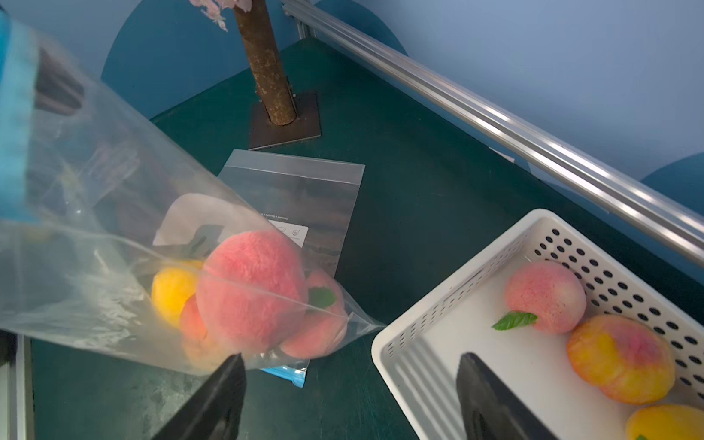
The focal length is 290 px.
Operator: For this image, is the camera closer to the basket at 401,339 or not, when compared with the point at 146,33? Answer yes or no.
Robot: yes
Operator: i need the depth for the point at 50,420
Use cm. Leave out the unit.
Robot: 35.6
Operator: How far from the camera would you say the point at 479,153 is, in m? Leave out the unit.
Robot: 0.509
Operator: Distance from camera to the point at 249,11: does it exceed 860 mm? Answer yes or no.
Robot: no
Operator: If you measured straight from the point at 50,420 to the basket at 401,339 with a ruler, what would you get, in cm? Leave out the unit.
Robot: 44.4
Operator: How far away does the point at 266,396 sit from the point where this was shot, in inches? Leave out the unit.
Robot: 13.5
